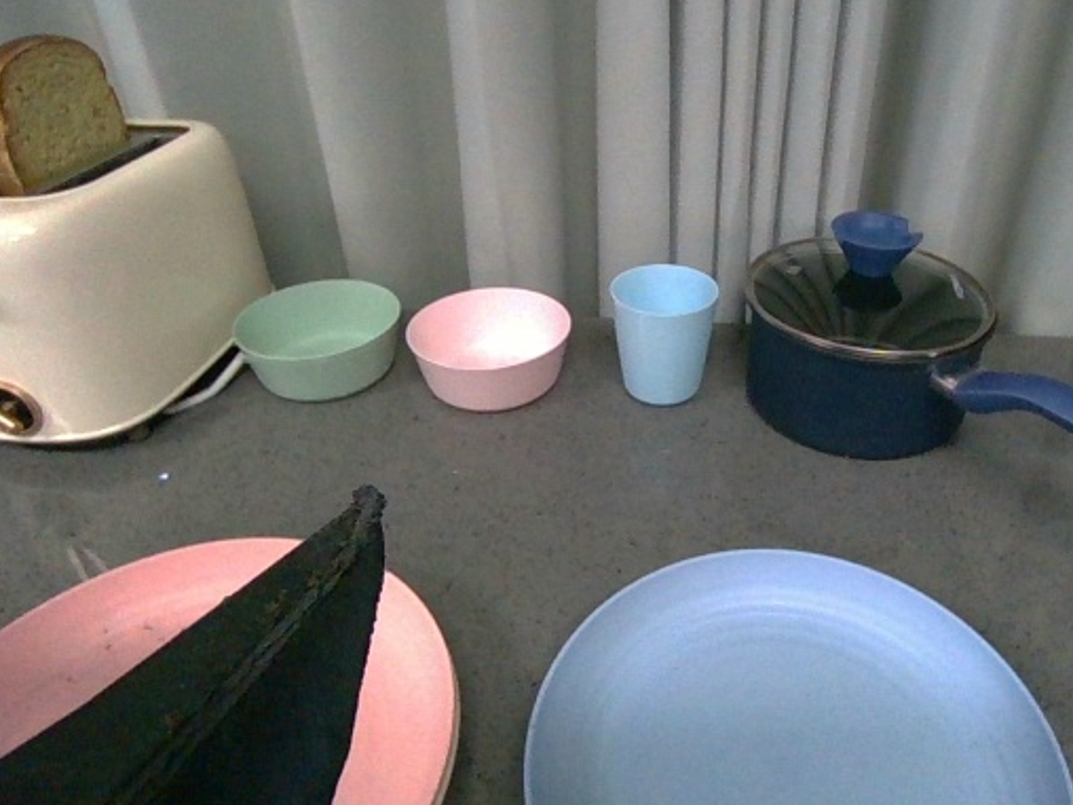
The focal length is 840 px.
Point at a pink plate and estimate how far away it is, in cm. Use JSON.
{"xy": [434, 698], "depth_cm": 35.9}
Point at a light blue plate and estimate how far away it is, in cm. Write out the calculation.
Position in the image: (803, 713)
Edges: (539, 693), (1029, 693)
Span in pixels = 1029 − 539 = 490 px
Physical span ≈ 21.7 cm
Depth = focal length × physical span ÷ span in pixels = 840 × 21.7 ÷ 490 = 37.2 cm
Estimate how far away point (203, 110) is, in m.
0.65
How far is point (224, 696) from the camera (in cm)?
6.9
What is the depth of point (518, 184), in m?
0.64
